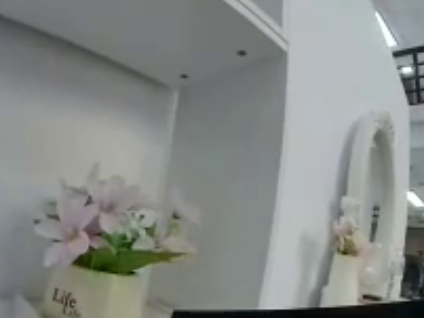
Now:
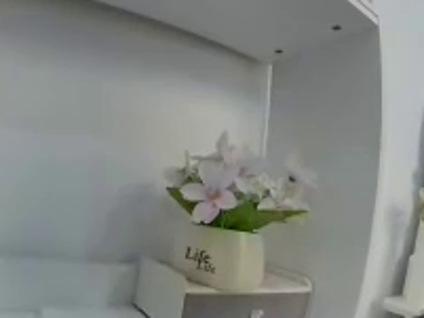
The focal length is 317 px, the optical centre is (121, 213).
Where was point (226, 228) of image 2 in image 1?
[96, 269]
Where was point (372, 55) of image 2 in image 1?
[277, 83]
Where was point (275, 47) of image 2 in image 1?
[181, 72]
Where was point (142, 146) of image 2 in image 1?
[26, 171]
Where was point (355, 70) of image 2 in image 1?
[259, 100]
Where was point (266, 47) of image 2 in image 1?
[172, 72]
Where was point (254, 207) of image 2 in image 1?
[127, 247]
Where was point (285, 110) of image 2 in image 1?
[188, 139]
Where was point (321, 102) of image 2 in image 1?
[223, 132]
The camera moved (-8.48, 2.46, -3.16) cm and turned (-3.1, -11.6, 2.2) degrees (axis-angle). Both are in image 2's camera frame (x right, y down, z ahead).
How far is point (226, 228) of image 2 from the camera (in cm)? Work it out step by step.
Match in image 1: (96, 269)
Lens distortion: small
Without the rotation = (96, 269) rotated by (3.1, 11.6, -2.2) degrees = (162, 251)
Parallax in x = 162 - 226 = -64 px
Pixels from centre = 162 - 121 = 41 px
Depth = (focal length × move right - pixels from centre × move ahead) / parallax = (317 × (-8.48) - 41 × (-3.16)) / (-64) = (-2688.16 - (-129.56)) / (-64) = -2558.6 / (-64) = 40.0 cm
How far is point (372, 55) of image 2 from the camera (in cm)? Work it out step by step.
Match in image 1: (277, 83)
Lens distortion: too large to triangulate
Depth ≈ 36.8 cm
